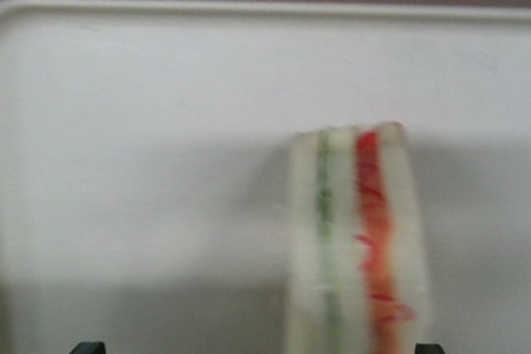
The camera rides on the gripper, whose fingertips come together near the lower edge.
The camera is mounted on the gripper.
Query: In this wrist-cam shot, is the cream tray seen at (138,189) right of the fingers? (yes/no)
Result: no
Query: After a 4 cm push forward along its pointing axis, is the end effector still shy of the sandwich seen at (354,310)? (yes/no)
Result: no
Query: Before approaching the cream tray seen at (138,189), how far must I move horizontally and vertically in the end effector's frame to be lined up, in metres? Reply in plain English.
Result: The alignment correction needed for the cream tray seen at (138,189) in the gripper's own frame is 0.064 m left and 0.035 m up.
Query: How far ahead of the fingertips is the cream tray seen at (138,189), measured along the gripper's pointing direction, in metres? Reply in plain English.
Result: In the pointing direction, the distance still to close between the jaws and the cream tray seen at (138,189) is 0.086 m.
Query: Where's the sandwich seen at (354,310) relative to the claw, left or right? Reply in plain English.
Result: For alignment with the sandwich seen at (354,310), the direction of travel is right.
